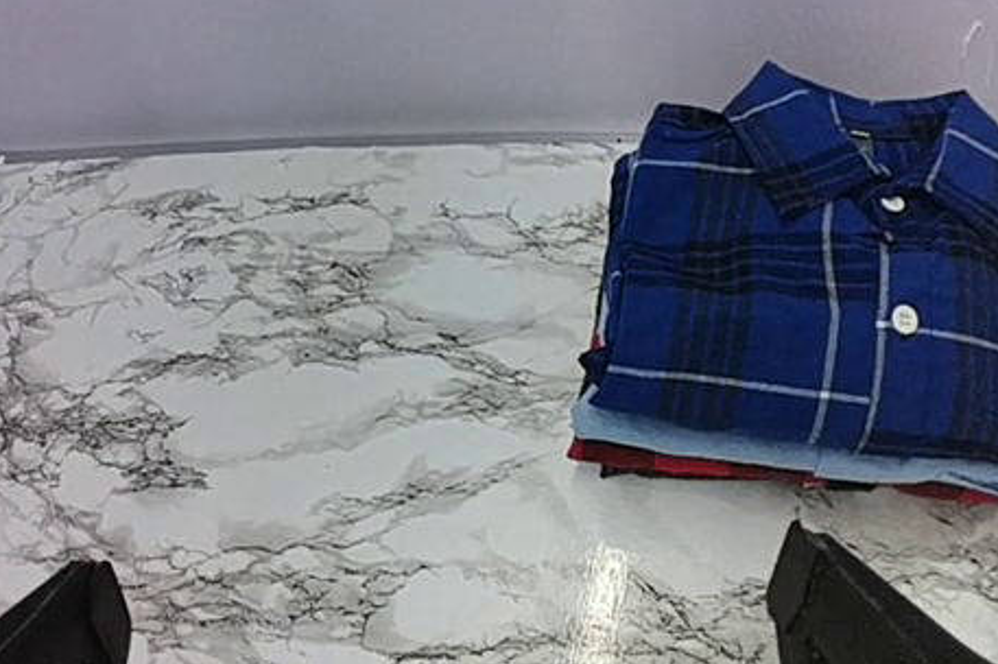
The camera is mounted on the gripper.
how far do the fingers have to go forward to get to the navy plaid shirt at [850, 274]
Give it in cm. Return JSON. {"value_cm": 19.4}
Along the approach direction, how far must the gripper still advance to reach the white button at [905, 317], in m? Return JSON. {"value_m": 0.164}
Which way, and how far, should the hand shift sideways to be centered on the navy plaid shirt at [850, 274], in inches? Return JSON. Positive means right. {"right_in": 7.3}
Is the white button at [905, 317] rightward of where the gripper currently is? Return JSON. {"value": true}
